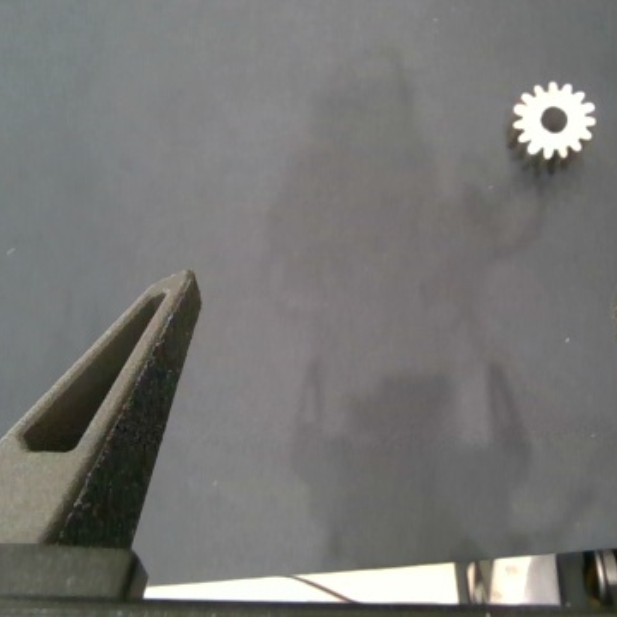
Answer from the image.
To fit around the small silver blunt-toothed gear @ <552, 122>, the fingers should spread 0.041 metres.
